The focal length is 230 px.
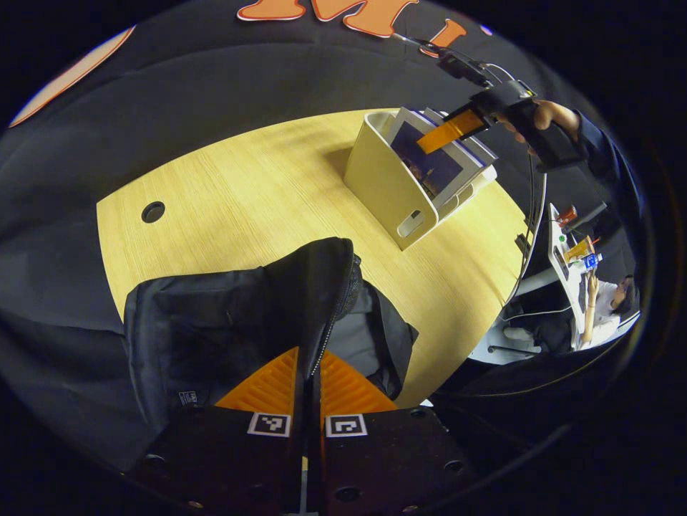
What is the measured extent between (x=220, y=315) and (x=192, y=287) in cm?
6.3

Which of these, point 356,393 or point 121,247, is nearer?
point 356,393

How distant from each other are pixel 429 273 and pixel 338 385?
1.322 feet

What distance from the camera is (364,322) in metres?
0.34

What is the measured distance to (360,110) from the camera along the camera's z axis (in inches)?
25.76

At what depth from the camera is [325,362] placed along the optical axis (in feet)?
0.40

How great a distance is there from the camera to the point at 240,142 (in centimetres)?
46.3

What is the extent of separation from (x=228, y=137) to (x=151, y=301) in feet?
1.57

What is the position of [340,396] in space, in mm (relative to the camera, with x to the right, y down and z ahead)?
(1, 73, 89)

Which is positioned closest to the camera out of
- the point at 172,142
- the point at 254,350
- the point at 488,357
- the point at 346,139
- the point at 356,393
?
the point at 356,393

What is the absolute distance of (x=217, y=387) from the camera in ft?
0.74

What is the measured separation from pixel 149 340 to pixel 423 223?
47.2cm

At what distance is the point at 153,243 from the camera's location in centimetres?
32.2

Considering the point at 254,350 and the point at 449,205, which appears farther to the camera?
the point at 449,205

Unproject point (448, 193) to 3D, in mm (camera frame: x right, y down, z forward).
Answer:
(173, -116, 331)

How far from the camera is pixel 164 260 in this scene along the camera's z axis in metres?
0.32

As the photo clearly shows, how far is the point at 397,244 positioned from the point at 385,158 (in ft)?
0.64

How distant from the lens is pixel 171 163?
0.39 meters

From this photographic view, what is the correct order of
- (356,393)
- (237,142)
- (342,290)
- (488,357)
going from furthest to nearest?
(488,357), (237,142), (342,290), (356,393)

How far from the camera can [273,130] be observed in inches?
19.92

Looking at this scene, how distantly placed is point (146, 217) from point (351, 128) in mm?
608

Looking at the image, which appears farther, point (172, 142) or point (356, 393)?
point (172, 142)

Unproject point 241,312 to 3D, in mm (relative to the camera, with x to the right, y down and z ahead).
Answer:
(-138, 86, 282)
